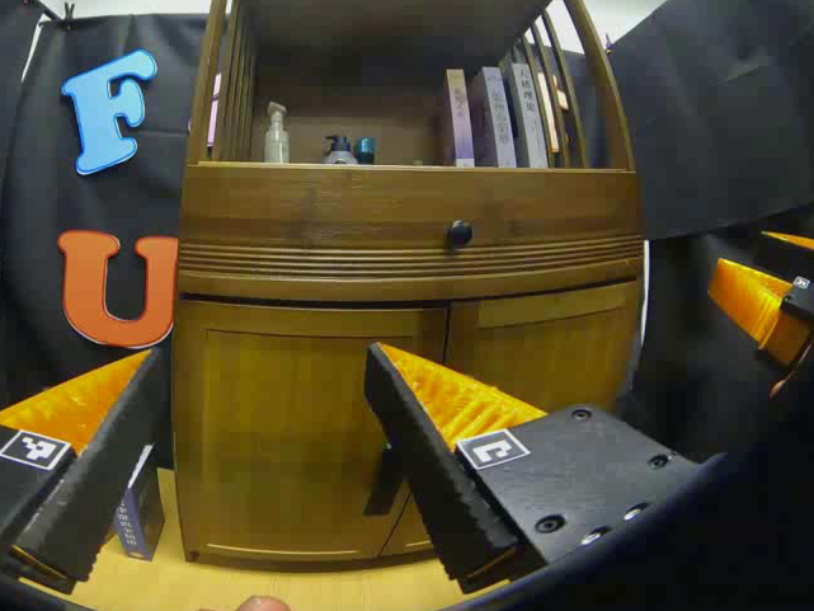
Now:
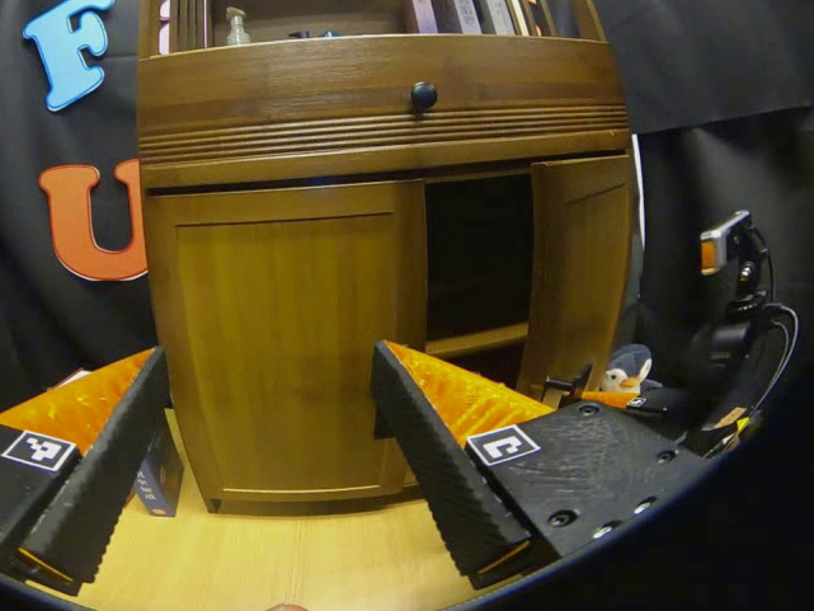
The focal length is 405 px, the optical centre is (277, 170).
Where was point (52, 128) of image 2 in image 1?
[78, 191]
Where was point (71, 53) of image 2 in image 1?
[107, 120]
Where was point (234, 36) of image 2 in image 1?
[273, 133]
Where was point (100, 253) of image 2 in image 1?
[110, 319]
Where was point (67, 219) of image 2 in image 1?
[82, 282]
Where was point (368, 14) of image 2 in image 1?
[405, 119]
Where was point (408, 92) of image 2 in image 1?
[445, 228]
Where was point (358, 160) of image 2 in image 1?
[390, 289]
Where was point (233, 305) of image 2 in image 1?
[249, 406]
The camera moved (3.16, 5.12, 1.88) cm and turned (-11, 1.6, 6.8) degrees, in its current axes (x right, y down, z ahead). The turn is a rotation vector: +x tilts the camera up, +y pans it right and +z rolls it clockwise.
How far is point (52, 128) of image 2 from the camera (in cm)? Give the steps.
Same point in image 1: (78, 191)
Lens distortion: too large to triangulate
Estimated depth ≈ 78.3 cm
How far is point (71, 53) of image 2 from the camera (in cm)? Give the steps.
Same point in image 1: (107, 120)
Lens distortion: too large to triangulate
Estimated depth ≈ 79.9 cm
